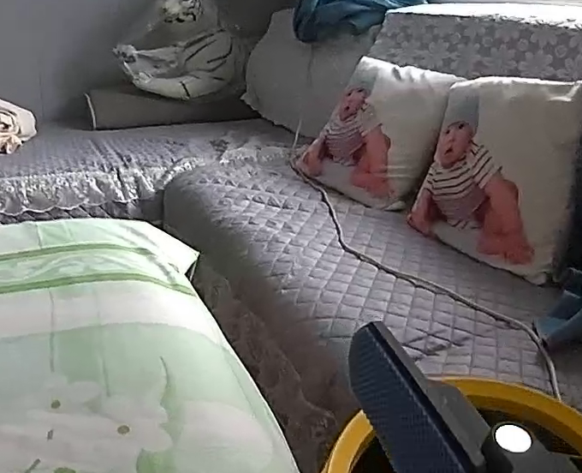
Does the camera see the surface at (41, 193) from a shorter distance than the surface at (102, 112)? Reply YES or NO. YES.
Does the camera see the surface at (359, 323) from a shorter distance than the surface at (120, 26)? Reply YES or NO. YES.
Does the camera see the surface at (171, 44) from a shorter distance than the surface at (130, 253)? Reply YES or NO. NO.
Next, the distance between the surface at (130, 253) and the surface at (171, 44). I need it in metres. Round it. 1.7 m.
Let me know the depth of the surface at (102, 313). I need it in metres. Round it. 0.5 m.
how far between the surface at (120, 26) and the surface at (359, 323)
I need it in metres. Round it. 1.9 m.
